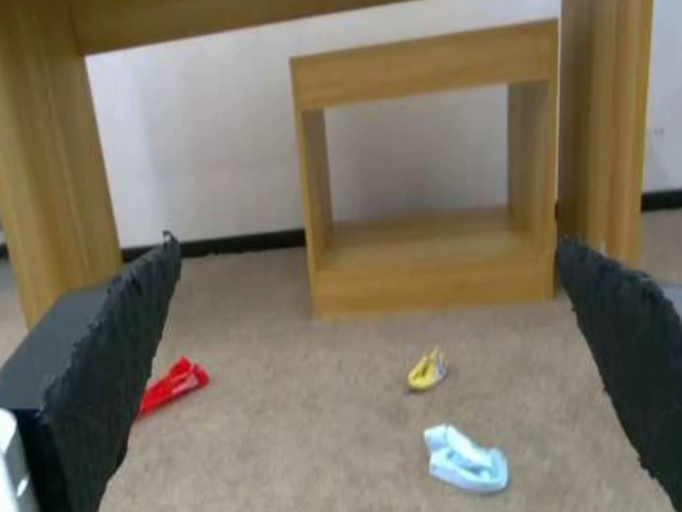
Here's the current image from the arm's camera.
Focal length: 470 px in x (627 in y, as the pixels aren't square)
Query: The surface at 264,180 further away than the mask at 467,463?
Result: yes
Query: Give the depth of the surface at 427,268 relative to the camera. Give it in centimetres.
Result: 112.0
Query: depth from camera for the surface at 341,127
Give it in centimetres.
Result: 154.2
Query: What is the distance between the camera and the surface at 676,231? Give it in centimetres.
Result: 133.6
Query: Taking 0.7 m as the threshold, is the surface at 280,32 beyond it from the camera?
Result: yes
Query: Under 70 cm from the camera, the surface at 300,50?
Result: no
